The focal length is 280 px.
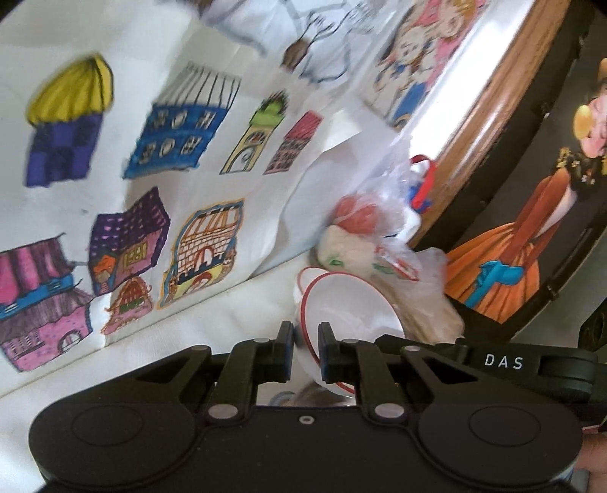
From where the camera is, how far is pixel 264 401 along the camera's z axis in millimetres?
230

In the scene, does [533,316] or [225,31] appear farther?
[533,316]

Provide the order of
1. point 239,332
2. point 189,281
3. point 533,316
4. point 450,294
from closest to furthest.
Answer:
point 189,281, point 239,332, point 450,294, point 533,316

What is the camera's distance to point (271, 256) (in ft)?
1.22

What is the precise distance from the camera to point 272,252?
369mm

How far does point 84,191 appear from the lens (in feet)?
0.32

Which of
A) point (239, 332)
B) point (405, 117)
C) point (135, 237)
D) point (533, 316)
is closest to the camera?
point (135, 237)

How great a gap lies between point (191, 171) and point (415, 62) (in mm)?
308

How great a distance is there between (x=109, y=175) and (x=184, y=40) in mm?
70

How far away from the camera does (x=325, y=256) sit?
41.3 cm

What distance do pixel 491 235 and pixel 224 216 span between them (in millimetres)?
866

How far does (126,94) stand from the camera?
8.3cm

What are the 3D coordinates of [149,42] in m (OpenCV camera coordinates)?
(-0.061, -0.086, 0.073)

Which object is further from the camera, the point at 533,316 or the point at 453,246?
the point at 533,316

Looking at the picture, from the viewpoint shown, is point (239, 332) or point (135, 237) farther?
point (239, 332)

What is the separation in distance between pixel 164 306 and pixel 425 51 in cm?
41.8

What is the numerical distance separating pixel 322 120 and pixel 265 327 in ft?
0.71

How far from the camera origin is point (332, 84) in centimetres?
19.7

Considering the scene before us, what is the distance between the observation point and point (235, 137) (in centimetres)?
16.3

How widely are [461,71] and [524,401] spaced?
61.2 centimetres

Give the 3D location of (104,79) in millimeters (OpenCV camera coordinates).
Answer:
(-76, -69, 70)

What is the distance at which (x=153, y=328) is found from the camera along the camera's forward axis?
0.22 metres

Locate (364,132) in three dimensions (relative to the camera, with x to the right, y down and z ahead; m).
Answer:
(0.071, -0.159, 0.318)
